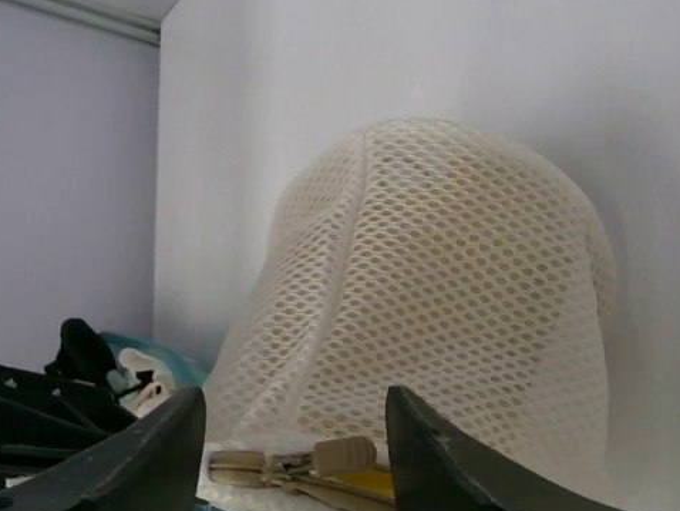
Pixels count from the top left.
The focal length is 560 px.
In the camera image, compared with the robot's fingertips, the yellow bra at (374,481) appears lower.
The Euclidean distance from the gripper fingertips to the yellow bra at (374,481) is 0.04 meters.
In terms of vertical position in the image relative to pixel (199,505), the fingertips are further up.
